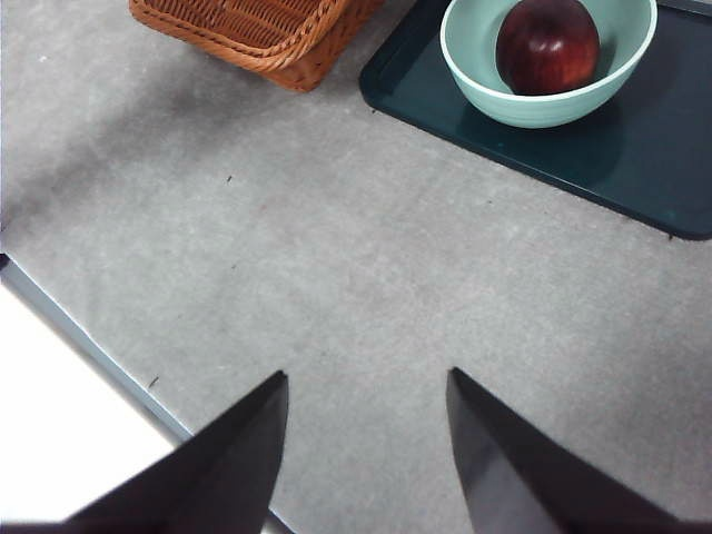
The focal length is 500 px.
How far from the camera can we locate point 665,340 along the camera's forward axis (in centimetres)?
26.5

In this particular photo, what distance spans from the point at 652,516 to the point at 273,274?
297mm

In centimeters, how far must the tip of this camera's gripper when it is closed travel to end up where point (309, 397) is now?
19.0

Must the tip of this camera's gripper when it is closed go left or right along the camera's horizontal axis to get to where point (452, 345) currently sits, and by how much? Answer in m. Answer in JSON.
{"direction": "right", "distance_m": 0.050}

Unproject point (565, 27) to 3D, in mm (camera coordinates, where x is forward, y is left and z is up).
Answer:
(290, -115, 137)

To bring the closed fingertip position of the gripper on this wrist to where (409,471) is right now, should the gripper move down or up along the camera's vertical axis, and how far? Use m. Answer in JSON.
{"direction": "down", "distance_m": 0.082}

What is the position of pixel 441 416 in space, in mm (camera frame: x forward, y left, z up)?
(279, -42, -84)

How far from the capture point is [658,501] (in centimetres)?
23.8

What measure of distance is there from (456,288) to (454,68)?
13.3cm

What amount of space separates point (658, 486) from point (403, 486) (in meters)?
0.124

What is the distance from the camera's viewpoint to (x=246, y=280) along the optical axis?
0.348m

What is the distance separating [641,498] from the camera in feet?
0.231

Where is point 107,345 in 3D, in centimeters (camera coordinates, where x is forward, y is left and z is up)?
(35.6, 18.2, -5.6)

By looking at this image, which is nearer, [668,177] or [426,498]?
[426,498]

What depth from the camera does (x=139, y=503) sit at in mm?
71

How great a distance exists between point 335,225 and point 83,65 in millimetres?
344

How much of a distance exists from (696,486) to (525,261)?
13.9 cm

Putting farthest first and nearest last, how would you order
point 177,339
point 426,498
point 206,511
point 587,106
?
point 177,339 > point 587,106 > point 426,498 > point 206,511

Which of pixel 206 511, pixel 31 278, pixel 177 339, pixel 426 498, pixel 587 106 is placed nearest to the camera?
pixel 206 511

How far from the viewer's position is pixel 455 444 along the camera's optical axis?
0.111 metres

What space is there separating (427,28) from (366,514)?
0.347 metres

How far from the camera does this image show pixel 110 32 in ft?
1.670

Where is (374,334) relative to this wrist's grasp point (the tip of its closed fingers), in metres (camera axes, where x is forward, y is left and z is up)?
(0.185, -0.005, -0.013)

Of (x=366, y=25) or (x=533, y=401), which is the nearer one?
(x=533, y=401)

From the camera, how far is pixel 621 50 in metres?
0.309

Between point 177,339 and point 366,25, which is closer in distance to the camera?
point 177,339

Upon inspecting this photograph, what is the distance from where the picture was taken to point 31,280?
1.313ft
